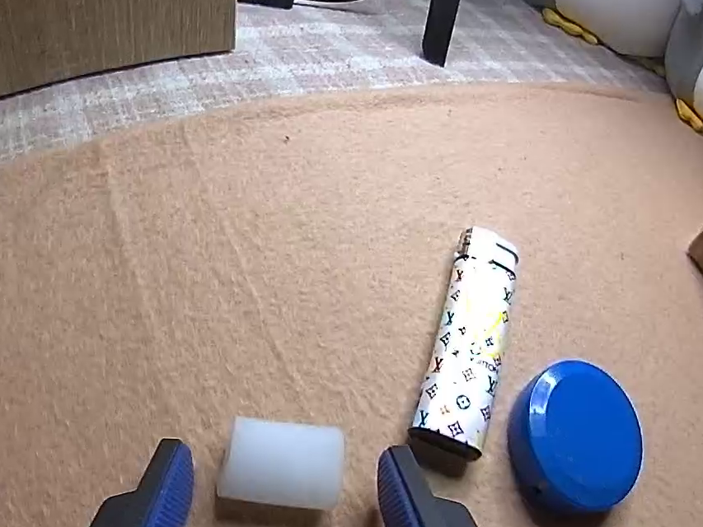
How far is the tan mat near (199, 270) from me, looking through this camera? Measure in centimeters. About 16.9cm.
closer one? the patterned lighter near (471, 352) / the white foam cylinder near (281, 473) The white foam cylinder.
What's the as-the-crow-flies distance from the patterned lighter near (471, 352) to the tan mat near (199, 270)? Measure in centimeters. About 9.3cm.
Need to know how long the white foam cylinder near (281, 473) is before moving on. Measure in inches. About 1.2in.
